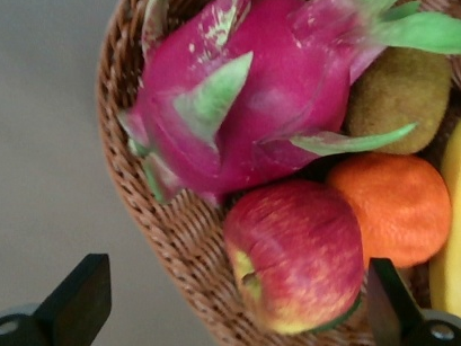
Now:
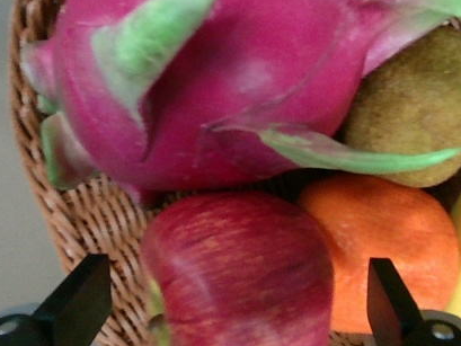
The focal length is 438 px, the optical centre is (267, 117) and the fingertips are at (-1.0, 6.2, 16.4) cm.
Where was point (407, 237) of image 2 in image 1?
[407, 190]
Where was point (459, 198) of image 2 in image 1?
[444, 157]
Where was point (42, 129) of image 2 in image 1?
[144, 166]
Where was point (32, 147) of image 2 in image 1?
[125, 183]
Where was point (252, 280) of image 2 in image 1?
[305, 233]
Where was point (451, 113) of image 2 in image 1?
[417, 97]
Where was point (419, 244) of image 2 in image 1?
[416, 193]
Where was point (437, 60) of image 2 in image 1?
[400, 62]
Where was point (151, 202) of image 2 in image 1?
[224, 202]
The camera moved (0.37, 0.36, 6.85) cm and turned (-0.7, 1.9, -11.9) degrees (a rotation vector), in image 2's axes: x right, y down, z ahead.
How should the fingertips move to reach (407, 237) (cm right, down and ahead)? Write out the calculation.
In image 1: (407, 190)
Lens distortion: small
Without the rotation = (407, 190) rotated by (0.7, -1.9, 11.9) degrees = (374, 209)
Disparity in x = 374 − 407 = -33 px
Pixels from centre = 374 − 267 = 107 px
Depth = (focal length × move right − pixels from centre × move ahead) ÷ disparity = (438 × 0.37 − 107 × 6.85) ÷ (-33) = (162.06 − 732.95) ÷ (-33) = -570.89 ÷ (-33) = 17.3 cm
Right of the camera = (x − centre x) × depth ÷ focal length = (407 − 267) × 17.3 ÷ 438 = 5.5 cm
Down from the camera = (y − centre y) × depth ÷ focal length = (237 − 117) × 17.3 ÷ 438 = 4.7 cm
Offset = (right, down, depth) − fingertips = (5.5, 4.7, 17.3) − (-1.0, 6.2, 16.4) = (6.5, -1.5, 0.9) cm
Between the fingers? no
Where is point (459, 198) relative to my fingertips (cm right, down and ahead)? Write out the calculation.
In image 1: (444, 157)
Lens distortion: small
Without the rotation = (444, 157) rotated by (0.7, -1.9, 11.9) degrees = (416, 185)
Disparity in x = 416 − 459 = -43 px
Pixels from centre = 416 − 267 = 149 px
Depth = (focal length × move right − pixels from centre × move ahead) ÷ disparity = (438 × 0.37 − 149 × 6.85) ÷ (-43) = (162.06 − 1020.65) ÷ (-43) = -858.59 ÷ (-43) = 20.0 cm
Right of the camera = (x − centre x) × depth ÷ focal length = (459 − 267) × 20.0 ÷ 438 = 8.8 cm
Down from the camera = (y − centre y) × depth ÷ focal length = (198 − 117) × 20.0 ÷ 438 = 3.7 cm
Offset = (right, down, depth) − fingertips = (8.8, 3.7, 20.0) − (-1.0, 6.2, 16.4) = (9.8, -2.5, 3.6) cm
Between the fingers? no
